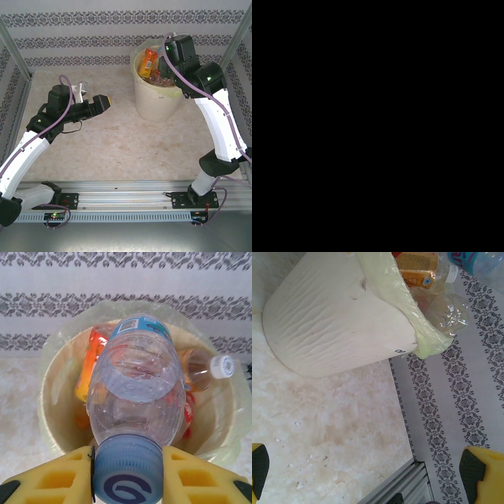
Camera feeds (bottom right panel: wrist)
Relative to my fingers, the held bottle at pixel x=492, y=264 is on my right.
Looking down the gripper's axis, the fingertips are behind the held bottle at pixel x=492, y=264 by 0.204m.
